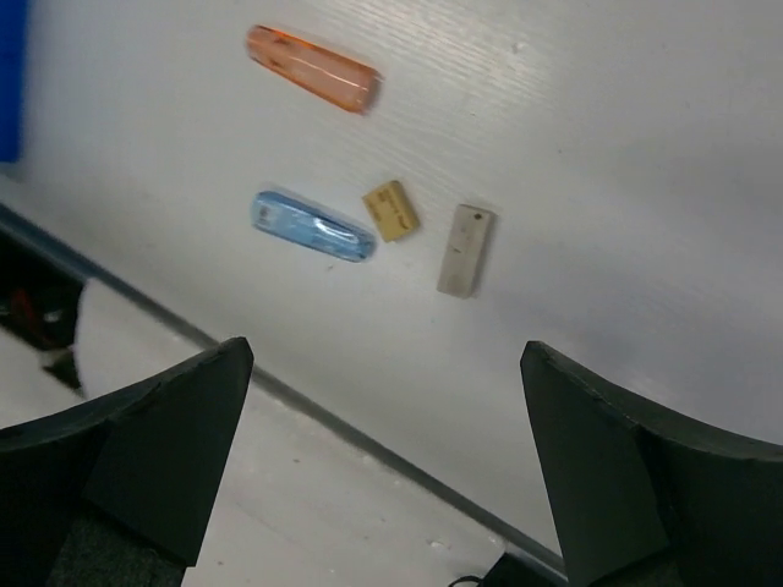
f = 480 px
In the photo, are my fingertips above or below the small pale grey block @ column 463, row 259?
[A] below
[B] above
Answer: [A] below
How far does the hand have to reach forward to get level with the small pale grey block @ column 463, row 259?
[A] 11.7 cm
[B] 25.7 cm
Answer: [A] 11.7 cm
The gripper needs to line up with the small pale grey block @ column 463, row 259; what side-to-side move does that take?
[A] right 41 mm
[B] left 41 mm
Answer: [A] right 41 mm
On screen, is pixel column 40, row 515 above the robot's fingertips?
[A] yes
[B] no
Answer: [B] no
